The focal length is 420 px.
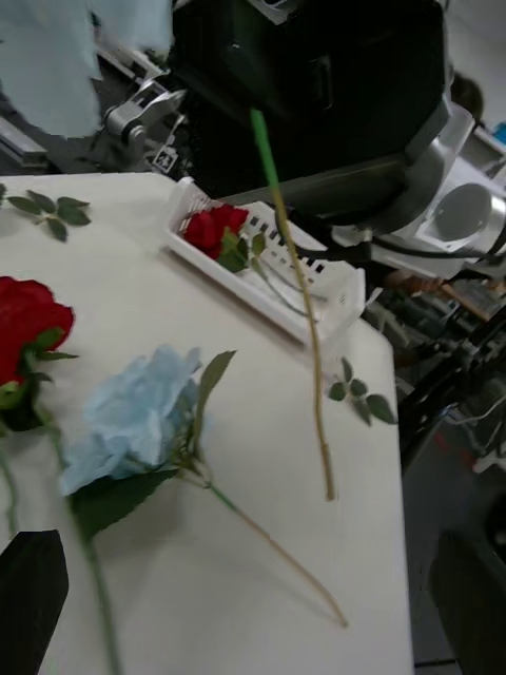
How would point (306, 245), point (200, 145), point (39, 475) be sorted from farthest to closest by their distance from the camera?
point (306, 245)
point (39, 475)
point (200, 145)

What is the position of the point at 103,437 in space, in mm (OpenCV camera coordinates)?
(-97, 66, 273)

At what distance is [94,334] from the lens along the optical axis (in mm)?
458

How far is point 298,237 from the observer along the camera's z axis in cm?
88.3

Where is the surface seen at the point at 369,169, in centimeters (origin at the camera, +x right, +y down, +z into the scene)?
(4.8, -6.9, 16.8)

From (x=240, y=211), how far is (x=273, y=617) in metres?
0.703

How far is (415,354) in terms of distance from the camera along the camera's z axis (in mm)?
1143

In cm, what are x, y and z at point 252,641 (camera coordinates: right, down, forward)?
(0.1, 22.5, 30.2)

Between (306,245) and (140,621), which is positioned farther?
(306,245)

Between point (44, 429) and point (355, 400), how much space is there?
1.605 feet

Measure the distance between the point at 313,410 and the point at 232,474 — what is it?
206 mm

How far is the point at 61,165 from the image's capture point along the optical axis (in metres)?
2.203

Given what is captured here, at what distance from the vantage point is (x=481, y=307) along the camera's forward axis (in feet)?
9.832

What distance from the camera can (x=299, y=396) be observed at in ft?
1.975

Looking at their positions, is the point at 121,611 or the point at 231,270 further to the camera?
the point at 231,270

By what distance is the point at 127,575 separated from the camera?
11.38 inches

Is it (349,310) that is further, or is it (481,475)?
(481,475)

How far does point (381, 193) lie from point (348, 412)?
0.476 meters

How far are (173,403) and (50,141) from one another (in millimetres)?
3176

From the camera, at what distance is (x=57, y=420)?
0.351m

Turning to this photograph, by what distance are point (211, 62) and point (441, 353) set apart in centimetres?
116.2

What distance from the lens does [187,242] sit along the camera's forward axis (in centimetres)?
73.1

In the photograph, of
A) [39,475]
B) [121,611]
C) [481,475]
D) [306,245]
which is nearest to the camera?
[121,611]
